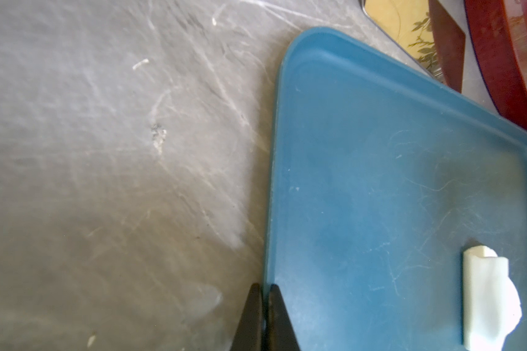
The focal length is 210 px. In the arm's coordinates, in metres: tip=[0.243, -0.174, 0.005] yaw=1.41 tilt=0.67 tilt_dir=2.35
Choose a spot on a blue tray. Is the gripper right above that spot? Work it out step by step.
Blue tray: at (405, 177)
Going straight down, the gripper lands at: (259, 293)
Error right in the picture ≈ 0.111 m
Error up in the picture ≈ 0.053 m
Picture right, in the arm's axes = (cos(yaw), sin(yaw)) = (cos(1.41), sin(1.41)) = (0.160, 0.987)
Picture up, in the arm's axes = (-sin(yaw), cos(yaw)) = (-0.987, 0.160)
Move = error right * picture right + error up * picture up = 0.111 * (0.160, 0.987) + 0.053 * (-0.987, 0.160) = (-0.035, 0.118) m
New position = tip + move = (0.243, -0.174) + (-0.035, 0.118) = (0.208, -0.056) m
Distance to move = sqrt((-0.035)^2 + 0.118^2) = 0.123 m
Lined up (within 0.02 m)? 0.123 >= 0.02, so no
